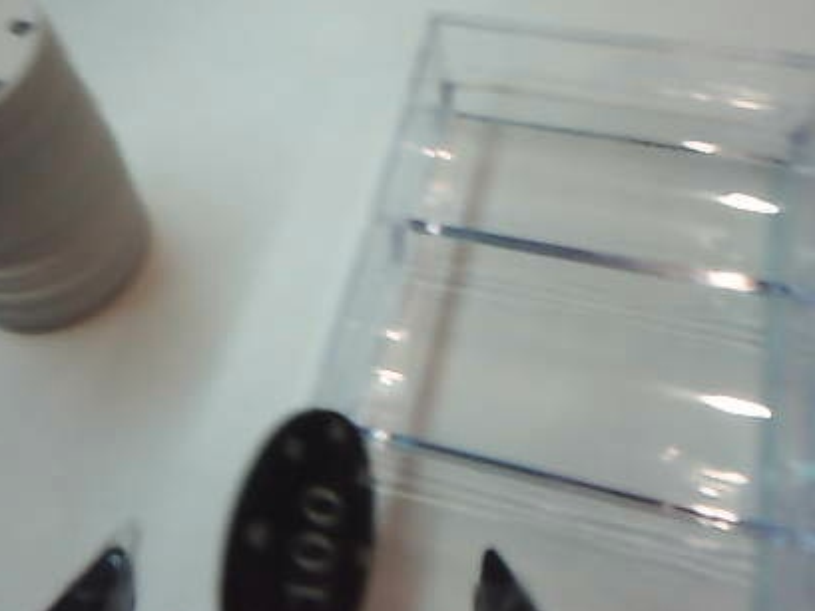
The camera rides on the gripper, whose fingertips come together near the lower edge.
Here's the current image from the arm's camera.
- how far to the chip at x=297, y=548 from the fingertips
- Close to 2.5 centimetres.
